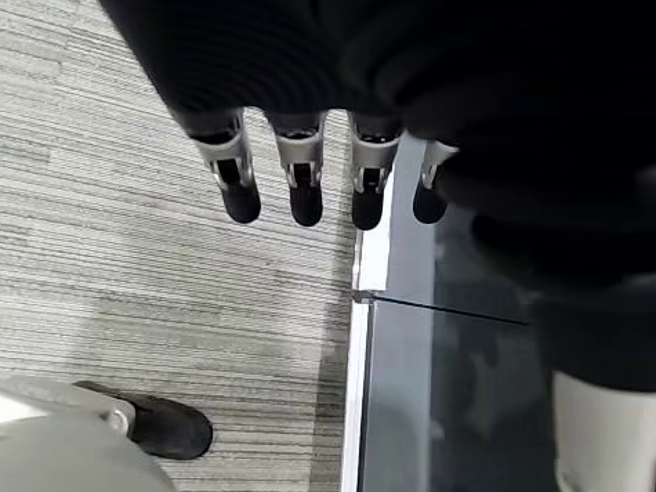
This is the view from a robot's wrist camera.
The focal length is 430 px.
camera depth of point 334,261 = 715 mm
closer to viewer point 289,69 vs point 522,212 = point 522,212
estimated depth of point 126,217 = 652 mm
nearer the camera, point 138,43 or point 43,234 = point 138,43
depth reading for point 519,256 = 58 mm
3D dist point 138,43 to point 289,69 = 25 mm
dist point 43,234 to point 126,217 = 101 mm
